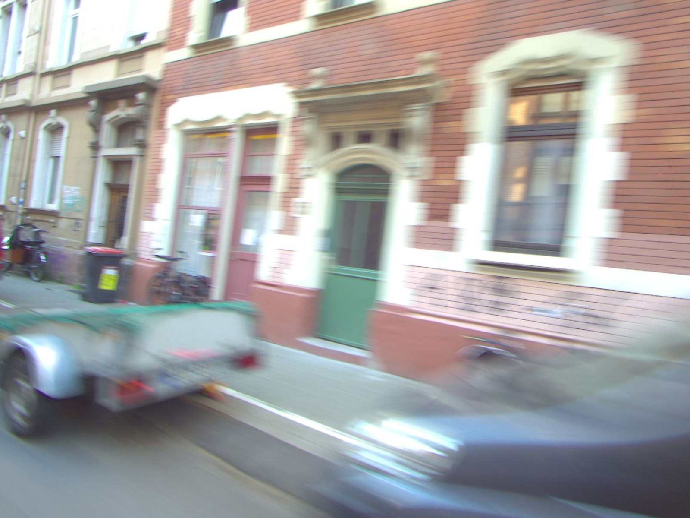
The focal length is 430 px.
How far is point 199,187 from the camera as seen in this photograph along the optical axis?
924 cm

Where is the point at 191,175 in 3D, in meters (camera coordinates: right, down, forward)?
(-3.40, -1.72, 9.42)

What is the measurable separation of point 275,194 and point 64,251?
6.96 m

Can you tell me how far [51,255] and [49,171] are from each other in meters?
2.73

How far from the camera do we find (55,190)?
41.4 ft

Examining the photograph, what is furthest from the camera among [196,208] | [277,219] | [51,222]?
[51,222]

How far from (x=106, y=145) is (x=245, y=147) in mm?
4542

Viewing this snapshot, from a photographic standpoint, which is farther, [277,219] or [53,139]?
[53,139]

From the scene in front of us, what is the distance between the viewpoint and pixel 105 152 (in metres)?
10.4

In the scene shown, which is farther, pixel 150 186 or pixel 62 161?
pixel 62 161

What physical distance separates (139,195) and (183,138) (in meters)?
1.56

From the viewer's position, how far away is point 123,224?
10226mm

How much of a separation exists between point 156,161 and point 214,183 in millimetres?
1368

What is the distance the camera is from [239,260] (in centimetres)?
805

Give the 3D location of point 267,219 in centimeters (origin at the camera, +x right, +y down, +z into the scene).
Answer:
(-154, -70, 810)

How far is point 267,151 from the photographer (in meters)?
7.96

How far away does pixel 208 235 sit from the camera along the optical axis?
854cm

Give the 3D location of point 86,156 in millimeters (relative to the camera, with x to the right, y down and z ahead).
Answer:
(-6444, -2403, 10898)

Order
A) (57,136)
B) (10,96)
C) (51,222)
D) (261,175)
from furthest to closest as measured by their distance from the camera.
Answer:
(10,96), (57,136), (51,222), (261,175)

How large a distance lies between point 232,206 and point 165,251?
79.0 inches

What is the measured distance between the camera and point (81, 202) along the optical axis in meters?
10.9

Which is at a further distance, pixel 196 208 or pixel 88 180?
pixel 88 180

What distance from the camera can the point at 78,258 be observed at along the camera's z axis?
10.4m
